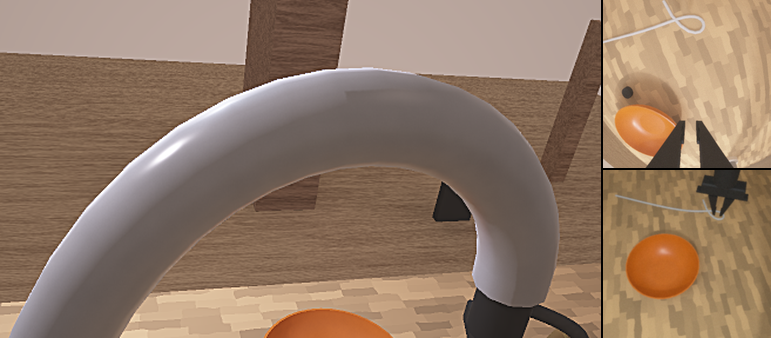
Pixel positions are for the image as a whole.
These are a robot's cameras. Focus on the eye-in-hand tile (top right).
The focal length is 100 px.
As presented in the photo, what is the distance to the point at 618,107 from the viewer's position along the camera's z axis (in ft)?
0.87

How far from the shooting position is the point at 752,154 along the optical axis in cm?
33.2

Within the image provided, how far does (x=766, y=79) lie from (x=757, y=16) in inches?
6.69

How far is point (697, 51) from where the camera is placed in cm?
20.7

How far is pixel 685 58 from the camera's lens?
0.698ft

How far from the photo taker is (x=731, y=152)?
0.32 meters

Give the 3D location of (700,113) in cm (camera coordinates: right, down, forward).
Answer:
(3.4, 7.8, 25.6)

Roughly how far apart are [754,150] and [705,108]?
0.37 metres

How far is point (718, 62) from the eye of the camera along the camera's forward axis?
0.698 feet

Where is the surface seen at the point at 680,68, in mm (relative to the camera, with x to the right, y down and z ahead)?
(-15, -34, 221)

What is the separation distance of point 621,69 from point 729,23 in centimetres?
28.1

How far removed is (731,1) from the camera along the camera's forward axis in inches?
6.39

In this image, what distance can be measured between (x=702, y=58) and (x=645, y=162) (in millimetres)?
529

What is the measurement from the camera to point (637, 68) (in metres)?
0.22
